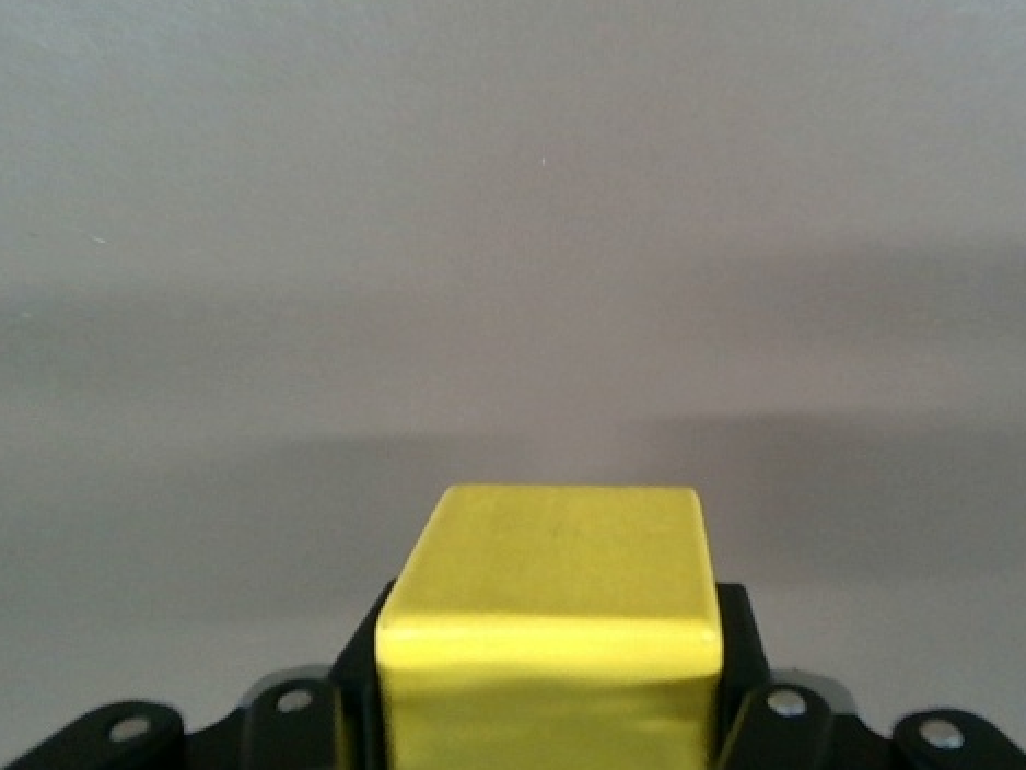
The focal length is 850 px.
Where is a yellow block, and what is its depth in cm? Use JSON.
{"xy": [550, 642], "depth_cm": 12.5}
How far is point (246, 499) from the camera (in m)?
0.273
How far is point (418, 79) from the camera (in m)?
0.243
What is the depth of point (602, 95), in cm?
24.6
